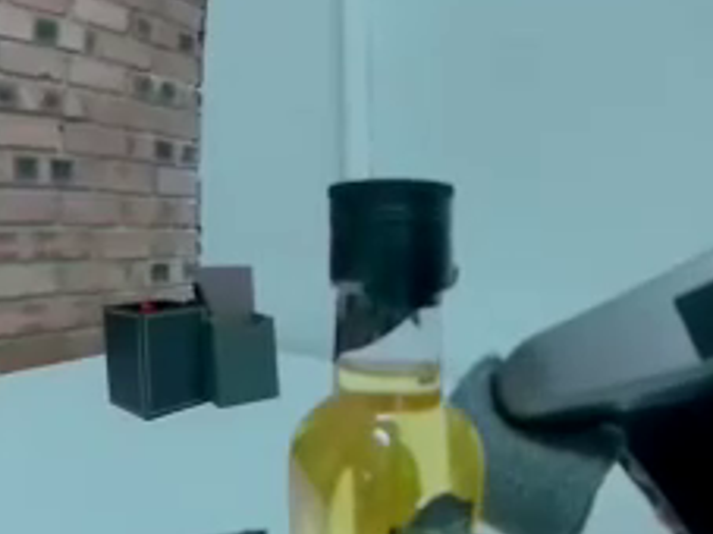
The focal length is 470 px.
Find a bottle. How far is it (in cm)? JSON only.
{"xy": [384, 444], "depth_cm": 10.5}
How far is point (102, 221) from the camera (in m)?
0.788
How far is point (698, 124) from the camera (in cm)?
44.1
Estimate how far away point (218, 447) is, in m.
0.423
